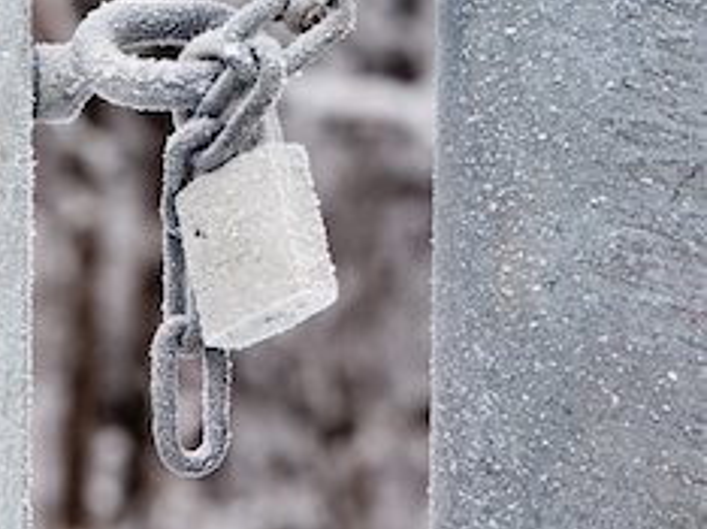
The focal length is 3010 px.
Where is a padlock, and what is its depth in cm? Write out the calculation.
Location: (255, 246)
Edge pixels: (249, 346), (270, 128)
Apparent size = sqrt((270 - 249)^2 + (346 - 128)^2) = 219 px
Actual size ≈ 4.5 cm
Distance from the camera = focal length * actual size / apparent size = 3010 * 4.5 / 219 = 61.8 cm
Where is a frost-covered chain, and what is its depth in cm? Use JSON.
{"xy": [231, 80], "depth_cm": 62.8}
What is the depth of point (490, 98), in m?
0.663
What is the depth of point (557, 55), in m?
0.653
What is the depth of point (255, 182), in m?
0.626
